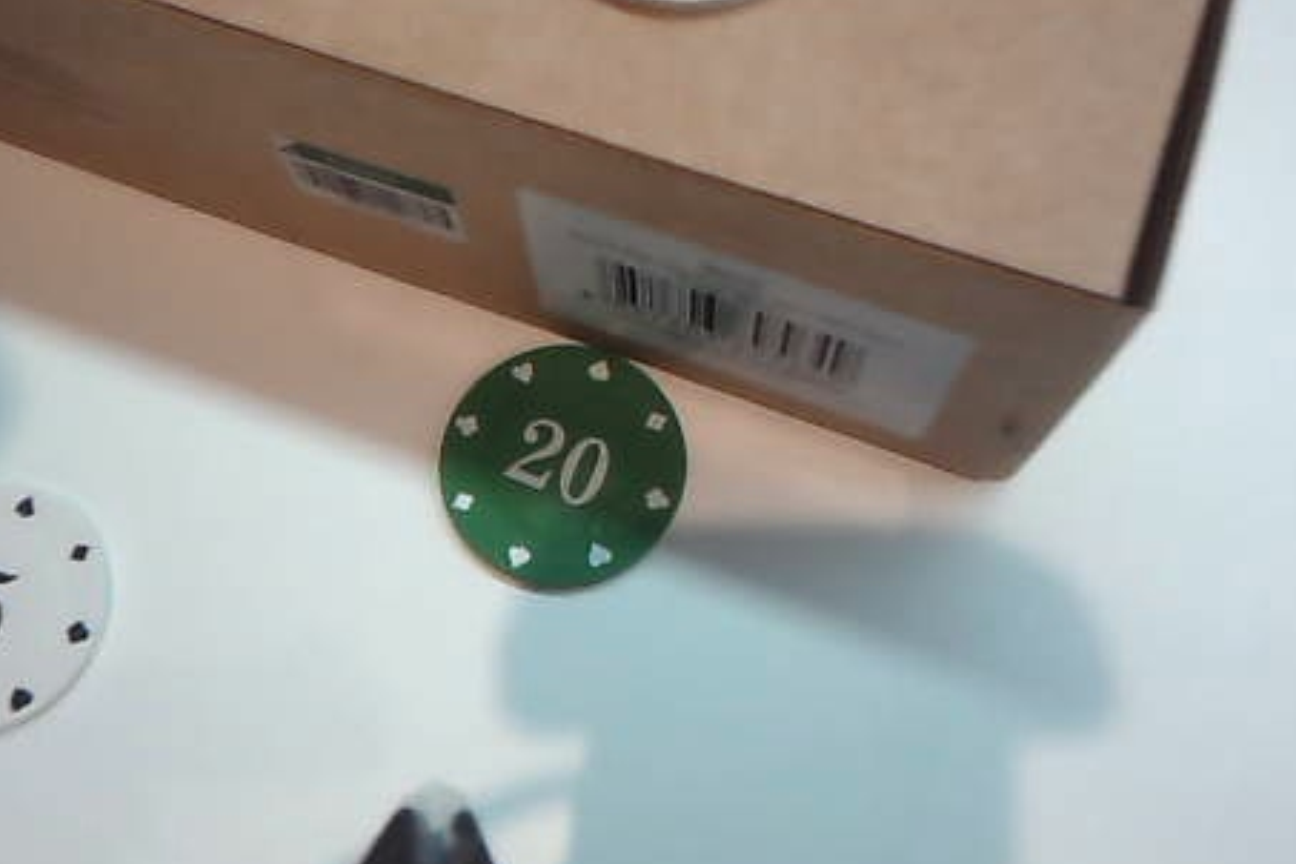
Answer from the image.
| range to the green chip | 0.20 m |
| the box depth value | 0.14 m |
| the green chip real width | 0.04 m |
